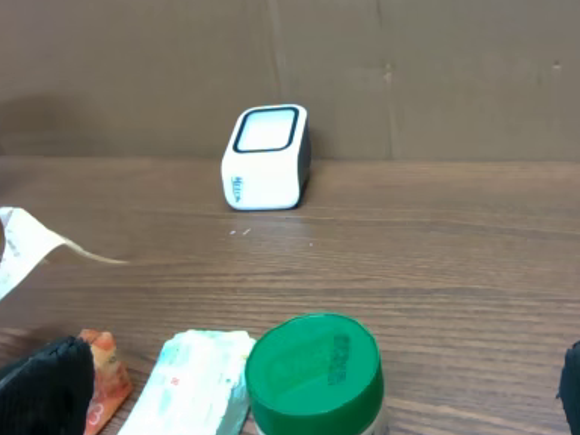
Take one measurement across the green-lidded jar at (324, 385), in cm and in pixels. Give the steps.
Physical size ~ 6.2 cm
Edges: (248, 385), (382, 385)
Size in pixels = 382 - 248 = 134 px
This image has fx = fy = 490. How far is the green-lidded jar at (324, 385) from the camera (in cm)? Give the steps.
Depth = focal length * physical size / size in pixels = 490 * 6.2 / 134 = 22.7 cm
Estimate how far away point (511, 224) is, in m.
0.473
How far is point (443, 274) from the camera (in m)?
0.417
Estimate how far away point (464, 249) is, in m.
0.446
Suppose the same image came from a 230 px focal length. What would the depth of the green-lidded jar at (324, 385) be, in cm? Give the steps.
Depth = focal length * physical size / size in pixels = 230 * 6.2 / 134 = 10.6 cm
